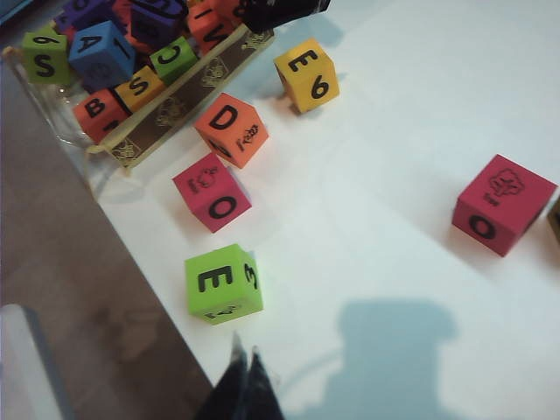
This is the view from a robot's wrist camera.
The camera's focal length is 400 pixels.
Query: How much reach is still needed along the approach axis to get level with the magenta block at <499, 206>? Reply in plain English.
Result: Approximately 20.0 centimeters.
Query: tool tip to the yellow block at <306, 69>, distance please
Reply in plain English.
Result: About 37.7 centimeters straight-line.
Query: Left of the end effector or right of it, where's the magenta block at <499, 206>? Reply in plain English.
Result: Looks like right.
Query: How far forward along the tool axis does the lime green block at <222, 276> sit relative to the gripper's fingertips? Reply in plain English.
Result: Estimated 19.6 centimeters.
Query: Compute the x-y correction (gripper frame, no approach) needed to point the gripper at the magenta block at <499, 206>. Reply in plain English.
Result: The gripper should go 16.7 centimeters right and 7.5 centimeters down.
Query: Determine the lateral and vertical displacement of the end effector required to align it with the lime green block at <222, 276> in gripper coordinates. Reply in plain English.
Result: Shift 4.8 centimeters left and 14.5 centimeters down.
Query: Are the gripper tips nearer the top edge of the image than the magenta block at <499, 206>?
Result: No.
